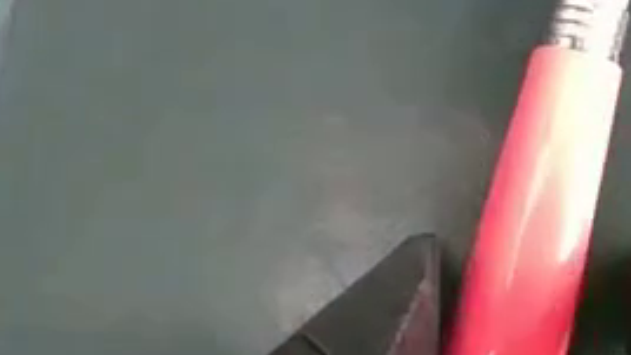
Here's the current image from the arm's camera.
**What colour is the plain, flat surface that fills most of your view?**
Dark grey

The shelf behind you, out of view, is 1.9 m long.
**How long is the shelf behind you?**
1.9 m

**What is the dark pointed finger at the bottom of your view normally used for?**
Gripping objects

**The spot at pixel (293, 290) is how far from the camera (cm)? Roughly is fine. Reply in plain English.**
Roughly 11 cm.

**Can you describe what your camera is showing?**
A shiny red rod-like object with a ridged silvery end lies at the right of a plain dark grey surface, with a dark, pointed gripper finger beside it at the bottom.

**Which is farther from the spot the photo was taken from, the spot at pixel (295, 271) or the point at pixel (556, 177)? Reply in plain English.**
That's the spot at pixel (295, 271).

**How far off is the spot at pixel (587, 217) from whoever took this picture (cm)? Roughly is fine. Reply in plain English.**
About 9 cm from the camera.

